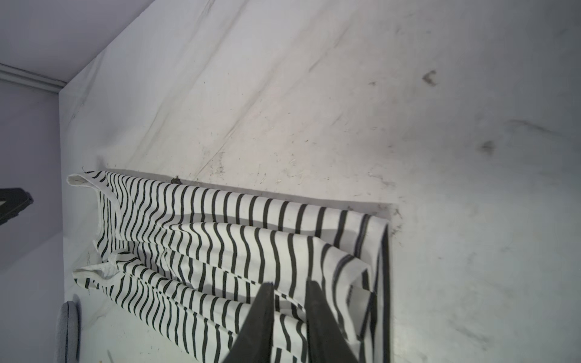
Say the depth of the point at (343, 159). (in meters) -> Maybe 0.172 meters.
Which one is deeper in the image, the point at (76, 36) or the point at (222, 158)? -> That's the point at (76, 36).
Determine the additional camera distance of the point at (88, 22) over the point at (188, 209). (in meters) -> By about 0.127 meters.
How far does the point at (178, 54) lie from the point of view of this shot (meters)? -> Roughly 0.285 meters from the viewpoint.
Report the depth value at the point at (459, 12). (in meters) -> 0.134 meters or so.
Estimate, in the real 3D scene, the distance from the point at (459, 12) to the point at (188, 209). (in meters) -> About 0.307 meters, straight-line.
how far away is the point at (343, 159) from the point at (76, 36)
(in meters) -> Around 0.598 meters, point to point.
